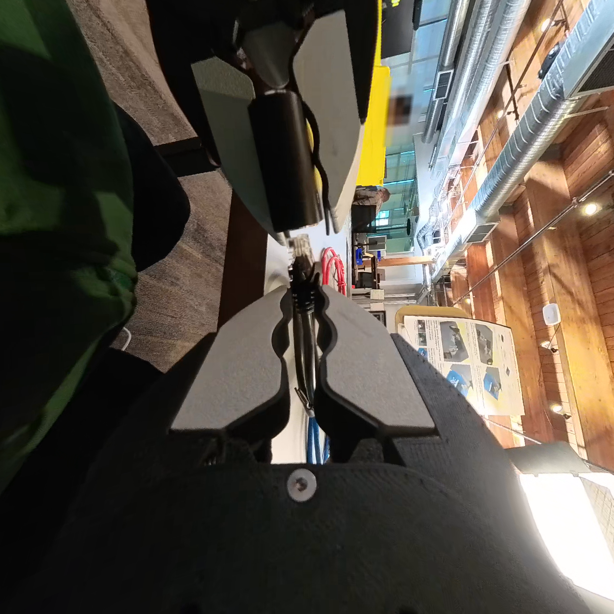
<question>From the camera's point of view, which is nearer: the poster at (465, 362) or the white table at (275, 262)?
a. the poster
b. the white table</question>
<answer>b</answer>
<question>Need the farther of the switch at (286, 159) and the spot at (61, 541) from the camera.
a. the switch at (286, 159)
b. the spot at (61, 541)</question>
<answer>a</answer>
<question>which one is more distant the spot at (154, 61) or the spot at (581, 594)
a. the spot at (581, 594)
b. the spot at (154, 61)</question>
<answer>b</answer>
